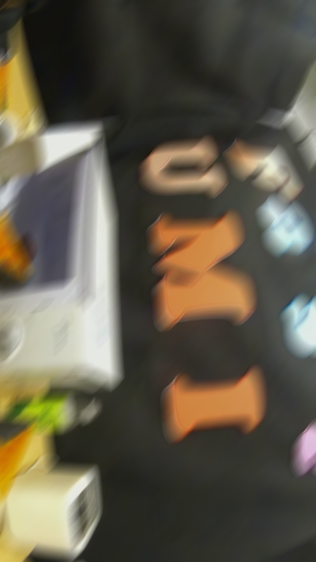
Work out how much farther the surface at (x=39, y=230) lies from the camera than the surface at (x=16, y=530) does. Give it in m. 0.371 metres
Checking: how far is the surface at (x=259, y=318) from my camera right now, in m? 0.785 metres
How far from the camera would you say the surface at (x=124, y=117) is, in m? 1.118 metres
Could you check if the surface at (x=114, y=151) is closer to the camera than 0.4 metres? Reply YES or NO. NO
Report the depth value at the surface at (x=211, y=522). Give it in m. 0.545 metres
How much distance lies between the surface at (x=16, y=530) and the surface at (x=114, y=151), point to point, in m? 1.197 metres
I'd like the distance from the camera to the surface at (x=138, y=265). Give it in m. 0.841 metres
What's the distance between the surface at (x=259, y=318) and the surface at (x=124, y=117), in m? 1.037 metres
